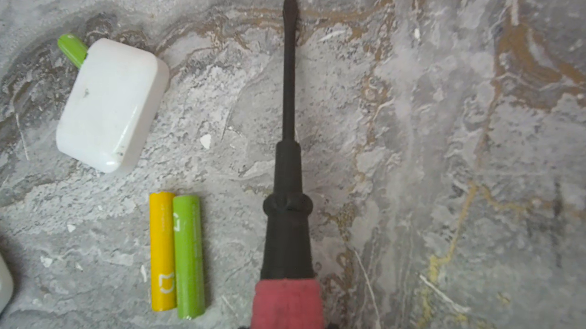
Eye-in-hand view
1. Going from the top of the image toward the bottom, which do you get to later: the green battery at column 186, row 204 or the white block at column 122, row 80?
The green battery
2. Treating the image as a 2D array with row 0 at the bottom, is the white block at column 122, row 80 in a lower-numbered row than the green battery at column 186, row 204?
No
3. Swinging the camera to the right, is the green battery at column 186, row 204 lost from view later or earlier than the middle of the current shot?
Earlier
